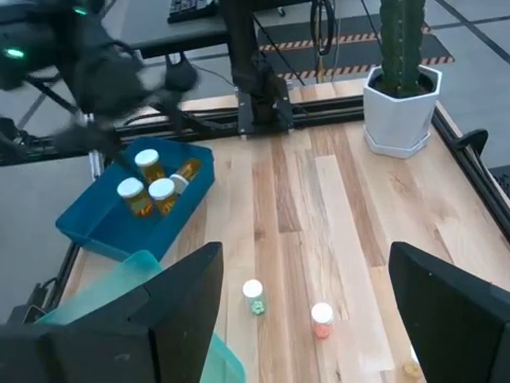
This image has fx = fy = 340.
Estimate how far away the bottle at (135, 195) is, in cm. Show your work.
True size ≈ 7.9 cm
Opposite edges: (123, 179), (149, 213)
Size in pixels = √((149 − 123)² + (213 − 179)²) = 43 px
Distance = focal length × true size ÷ size in pixels = 340 × 7.9 ÷ 43 = 62.5 cm
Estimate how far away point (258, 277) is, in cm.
55.2
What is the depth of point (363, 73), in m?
2.64
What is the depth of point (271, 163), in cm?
73.9
